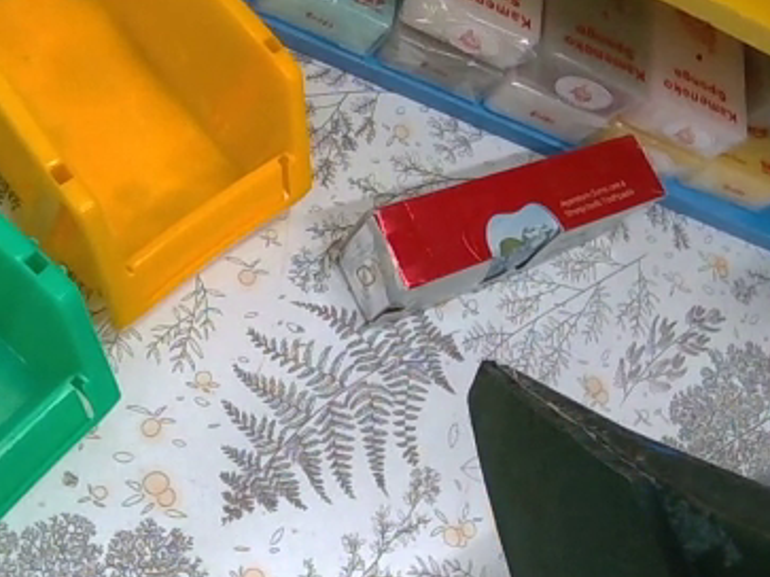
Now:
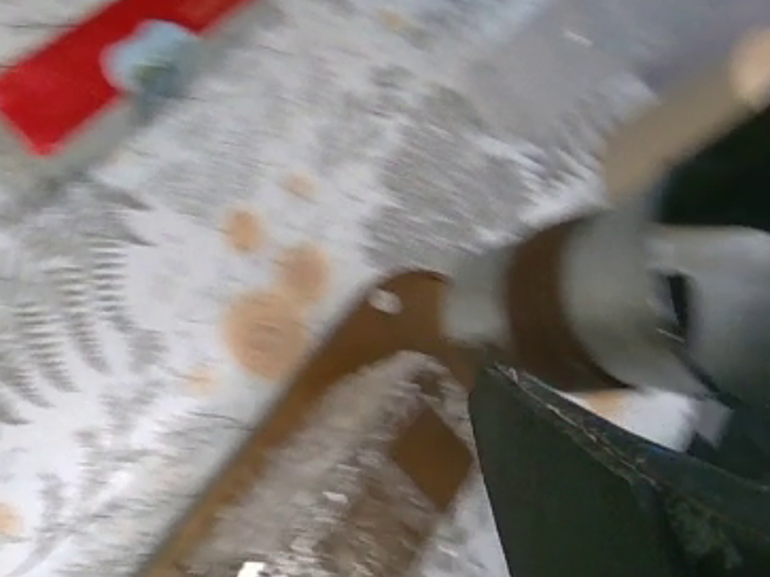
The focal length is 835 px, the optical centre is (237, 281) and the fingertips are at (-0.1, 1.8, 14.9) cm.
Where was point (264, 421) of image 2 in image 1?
out of view
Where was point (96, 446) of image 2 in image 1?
[356, 555]
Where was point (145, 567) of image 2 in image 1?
out of view
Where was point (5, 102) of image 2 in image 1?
[389, 229]
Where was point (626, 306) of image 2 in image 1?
out of view
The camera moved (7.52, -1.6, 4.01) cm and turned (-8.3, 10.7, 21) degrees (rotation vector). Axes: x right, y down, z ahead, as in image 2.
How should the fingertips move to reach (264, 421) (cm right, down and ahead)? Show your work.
Match in image 1: out of view, so can't triangulate
Estimated depth ≈ 37.1 cm
Right of the camera = (x - centre x) × depth / focal length = (264 - 237) × 37.1 / 835 = 1.2 cm
Down from the camera = (y - centre y) × depth / focal length = (421 - 281) × 37.1 / 835 = 6.2 cm
From the fingertips = (right, down, depth) - fingertips = (1.2, 6.2, 37.1) - (-0.1, 1.8, 14.9) = (1.3, 4.4, 22.2) cm
Would closing now pinch that exact spot? no
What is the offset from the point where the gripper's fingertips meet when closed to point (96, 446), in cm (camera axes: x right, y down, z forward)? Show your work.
Match in image 1: (356, 555)
Lens distortion: small
Corrected for the turn = (356, 555) rotated by (8.3, -10.7, -21) degrees = (265, 395)
Disparity in x = 265 - 96 = 169 px
Pixels from centre = 265 - 237 = 28 px
Depth = (focal length × move right - pixels from centre × move ahead) / disparity = (835 × 7.52 - 28 × 4.01) / 169 = (6279.2 - 112.28) / 169 = 6166.92 / 169 = 36.5 cm
Right of the camera = (x - centre x) × depth / focal length = (96 - 237) × 36.5 / 835 = -6.2 cm
Down from the camera = (y - centre y) × depth / focal length = (446 - 281) × 36.5 / 835 = 7.2 cm
From the fingertips = (right, down, depth) - fingertips = (-6.2, 7.2, 36.5) - (-0.1, 1.8, 14.9) = (-6.1, 5.4, 21.6) cm
Would closing now pinch that exact spot? no
